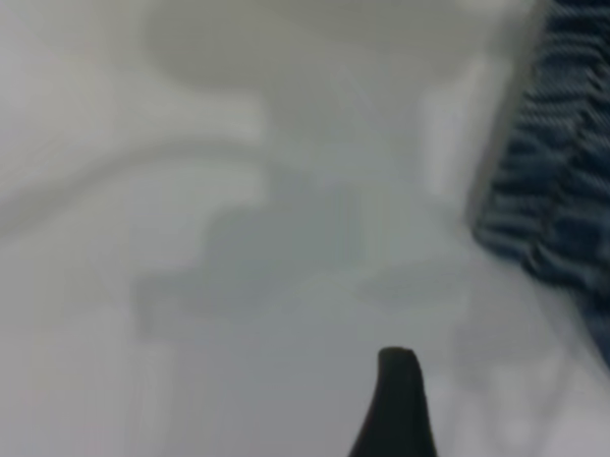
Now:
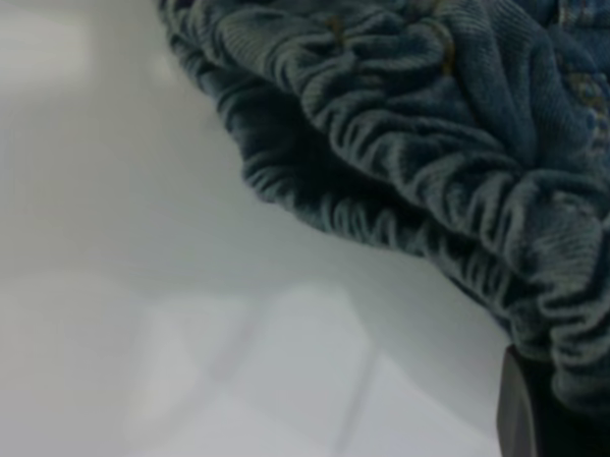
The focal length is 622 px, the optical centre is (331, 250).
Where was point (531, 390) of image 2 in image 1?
on the gripper
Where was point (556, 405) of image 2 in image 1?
on the gripper
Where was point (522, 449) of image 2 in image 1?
on the gripper
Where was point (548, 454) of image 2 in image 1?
on the gripper
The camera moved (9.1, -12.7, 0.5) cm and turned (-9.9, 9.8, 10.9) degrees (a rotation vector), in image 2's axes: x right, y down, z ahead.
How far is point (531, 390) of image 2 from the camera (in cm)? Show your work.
Match in image 1: it moves with the camera, so can't triangulate
Depth ≈ 10.8 cm
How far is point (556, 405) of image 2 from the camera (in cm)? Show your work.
Match in image 1: it moves with the camera, so can't triangulate
Depth ≈ 10.3 cm
